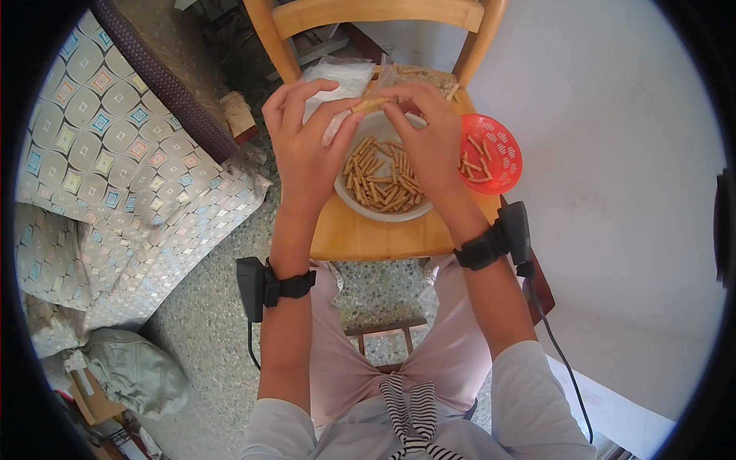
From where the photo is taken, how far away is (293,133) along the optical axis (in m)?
0.195

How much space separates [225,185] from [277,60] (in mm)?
374

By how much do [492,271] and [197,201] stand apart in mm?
673

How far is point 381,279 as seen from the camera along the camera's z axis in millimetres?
835

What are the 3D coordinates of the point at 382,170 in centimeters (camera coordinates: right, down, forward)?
(1.6, -10.7, 42.6)

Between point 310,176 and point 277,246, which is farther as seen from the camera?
point 277,246

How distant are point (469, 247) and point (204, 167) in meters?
0.495

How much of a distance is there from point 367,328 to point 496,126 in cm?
77.6

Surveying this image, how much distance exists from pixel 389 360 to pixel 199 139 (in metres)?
0.907

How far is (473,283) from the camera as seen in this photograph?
267 millimetres

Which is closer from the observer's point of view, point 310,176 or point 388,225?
point 310,176

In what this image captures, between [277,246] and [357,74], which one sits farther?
[357,74]

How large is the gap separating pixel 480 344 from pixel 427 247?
19.7cm

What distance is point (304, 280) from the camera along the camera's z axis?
26.6cm

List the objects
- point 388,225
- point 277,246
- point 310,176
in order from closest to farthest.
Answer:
point 310,176, point 277,246, point 388,225

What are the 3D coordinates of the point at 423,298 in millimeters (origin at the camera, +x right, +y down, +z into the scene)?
(181, 256, 824)

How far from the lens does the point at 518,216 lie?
0.768ft

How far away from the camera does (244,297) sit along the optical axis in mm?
221

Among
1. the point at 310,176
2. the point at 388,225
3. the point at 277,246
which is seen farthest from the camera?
the point at 388,225

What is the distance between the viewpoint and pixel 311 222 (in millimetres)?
257

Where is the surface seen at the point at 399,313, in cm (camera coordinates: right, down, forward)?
(9.2, 31.2, 82.1)

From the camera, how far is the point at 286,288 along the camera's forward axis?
0.242 m

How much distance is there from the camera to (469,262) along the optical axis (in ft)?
0.862
